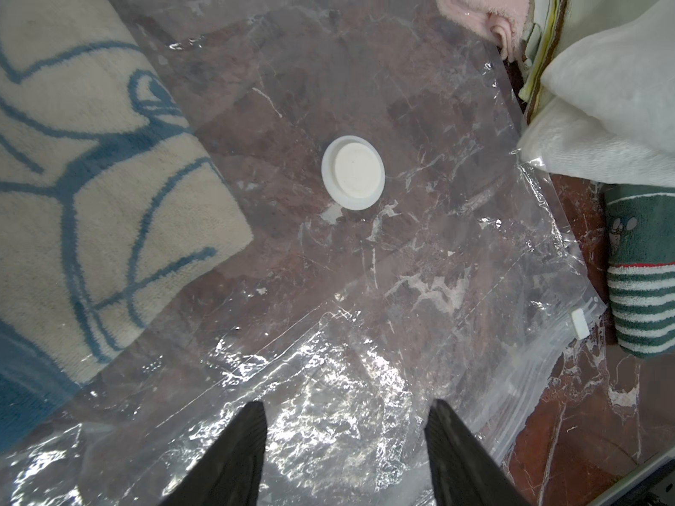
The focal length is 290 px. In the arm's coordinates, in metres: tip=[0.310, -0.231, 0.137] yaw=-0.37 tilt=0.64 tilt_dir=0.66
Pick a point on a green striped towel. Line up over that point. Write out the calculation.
Green striped towel: pixel (666, 224)
Where the gripper would land: (286, 337)
Error right in the image ~ 0.399 m
Error up in the image ~ 0.092 m
Image right, in the arm's axes = (cos(yaw), sin(yaw)) = (cos(-0.37), sin(-0.37)) = (0.932, -0.362)
Image up, in the arm's axes = (-sin(yaw), cos(yaw)) = (0.362, 0.932)
Move = error right * image right + error up * image up = 0.399 * (0.932, -0.362) + 0.092 * (0.362, 0.932) = (0.405, -0.059) m
New position = tip + move = (0.310, -0.231) + (0.405, -0.059) = (0.715, -0.290) m
Distance to move = sqrt(0.405**2 + (-0.059)**2) = 0.409 m
Lined up already (within 0.02 m)? 0.409 >= 0.02, so no
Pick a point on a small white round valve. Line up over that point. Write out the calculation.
Small white round valve: pixel (352, 160)
Where the gripper would land: (286, 337)
Error right in the image ~ 0.045 m
Error up in the image ~ 0.122 m
Image right, in the arm's axes = (cos(yaw), sin(yaw)) = (cos(-0.37), sin(-0.37)) = (0.932, -0.362)
Image up, in the arm's axes = (-sin(yaw), cos(yaw)) = (0.362, 0.932)
Move = error right * image right + error up * image up = 0.045 * (0.932, -0.362) + 0.122 * (0.362, 0.932) = (0.086, 0.097) m
New position = tip + move = (0.310, -0.231) + (0.086, 0.097) = (0.396, -0.134) m
Distance to move = sqrt(0.086**2 + 0.097**2) = 0.130 m
Lined up already (within 0.02 m)? 0.130 >= 0.02, so no
